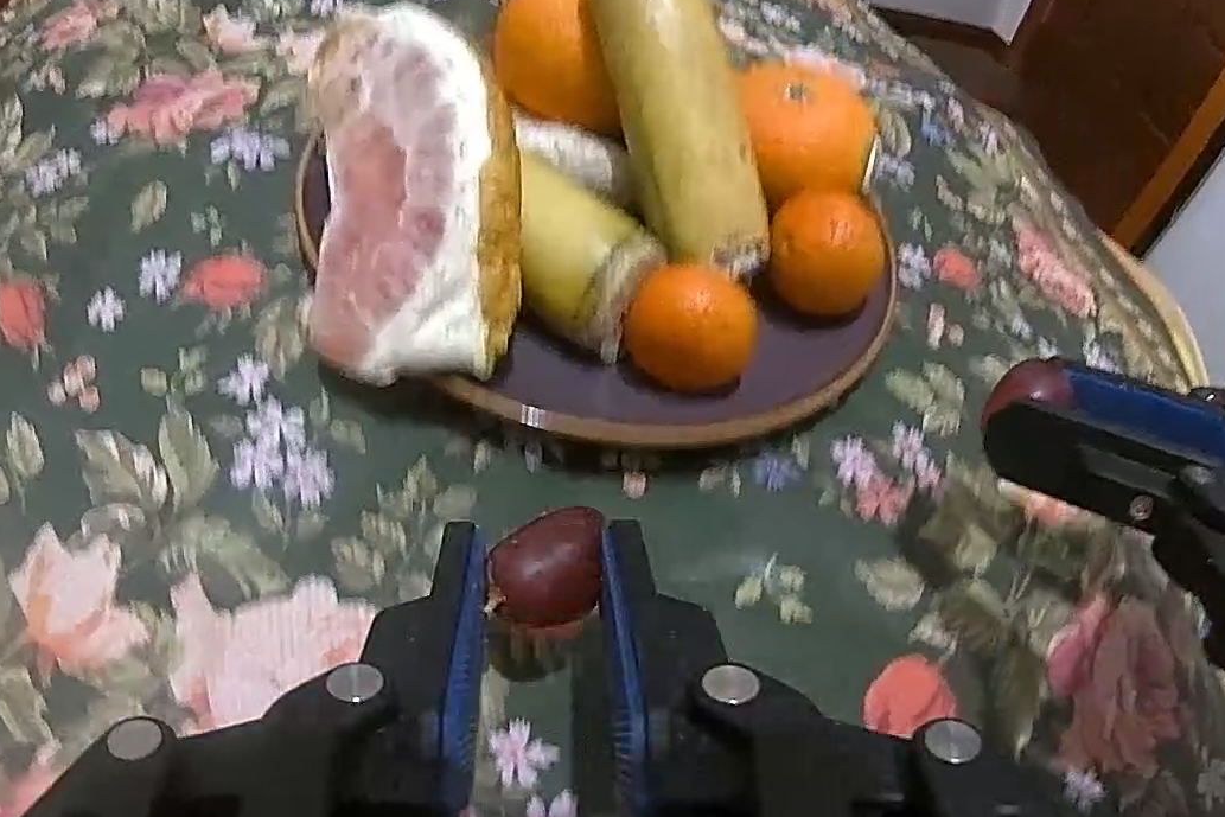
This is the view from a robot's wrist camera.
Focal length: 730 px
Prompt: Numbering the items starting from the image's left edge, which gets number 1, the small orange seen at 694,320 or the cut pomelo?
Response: the cut pomelo

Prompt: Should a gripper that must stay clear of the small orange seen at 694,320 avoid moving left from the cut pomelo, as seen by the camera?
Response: no

